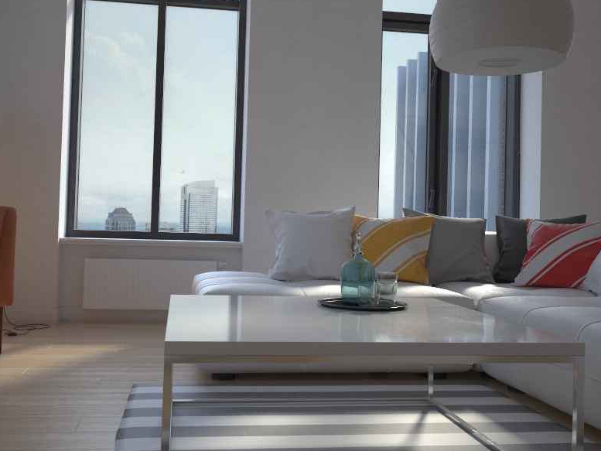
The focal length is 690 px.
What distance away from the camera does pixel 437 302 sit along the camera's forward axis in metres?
2.75

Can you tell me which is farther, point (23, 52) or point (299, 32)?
point (299, 32)

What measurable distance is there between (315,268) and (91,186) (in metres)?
2.26

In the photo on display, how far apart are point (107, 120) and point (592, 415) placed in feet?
13.3

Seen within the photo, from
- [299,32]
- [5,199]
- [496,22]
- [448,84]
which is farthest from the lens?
[448,84]

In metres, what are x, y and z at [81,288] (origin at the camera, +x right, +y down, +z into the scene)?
(-1.58, 0.46, 4.93)

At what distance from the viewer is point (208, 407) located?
8.85ft

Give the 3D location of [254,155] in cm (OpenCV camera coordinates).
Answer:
(-33, -51, 499)

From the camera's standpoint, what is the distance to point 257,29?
499cm

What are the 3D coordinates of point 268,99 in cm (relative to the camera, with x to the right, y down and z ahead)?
(-23, -93, 501)

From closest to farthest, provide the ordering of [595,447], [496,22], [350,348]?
[350,348] < [595,447] < [496,22]

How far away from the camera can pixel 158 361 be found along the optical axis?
11.8 ft

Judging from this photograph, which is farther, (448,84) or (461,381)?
(448,84)

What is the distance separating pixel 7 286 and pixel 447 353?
2.70m

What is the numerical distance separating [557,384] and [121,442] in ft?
5.27

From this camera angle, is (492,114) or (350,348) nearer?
(350,348)

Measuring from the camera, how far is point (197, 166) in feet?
17.7

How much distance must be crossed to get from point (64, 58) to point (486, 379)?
3484mm

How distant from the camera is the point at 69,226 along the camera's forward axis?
5.09 meters

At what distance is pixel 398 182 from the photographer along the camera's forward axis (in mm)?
5669

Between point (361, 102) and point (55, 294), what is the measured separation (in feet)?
8.56

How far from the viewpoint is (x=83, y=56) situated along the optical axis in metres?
5.23

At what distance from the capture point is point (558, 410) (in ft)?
9.49
